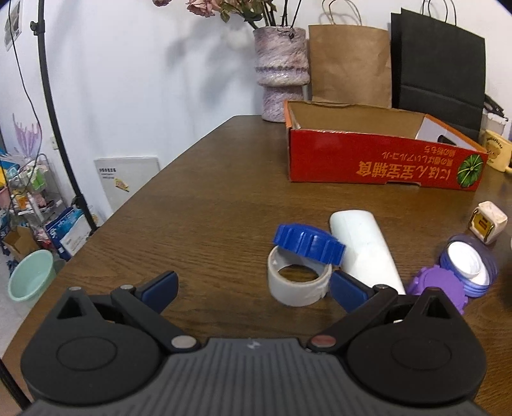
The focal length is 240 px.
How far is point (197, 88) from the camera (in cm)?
66.1
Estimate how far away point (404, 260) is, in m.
0.180
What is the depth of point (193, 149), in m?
0.429
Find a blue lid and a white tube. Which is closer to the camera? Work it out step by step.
Blue lid: at (308, 243), depth ~ 15.0 cm
White tube: at (365, 249), depth ~ 17.2 cm
Compare the depths: 15.0 < 17.2
Closer to the camera: blue lid
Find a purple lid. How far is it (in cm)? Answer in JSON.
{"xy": [446, 279], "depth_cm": 13.5}
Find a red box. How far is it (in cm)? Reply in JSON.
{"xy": [380, 160], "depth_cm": 26.4}
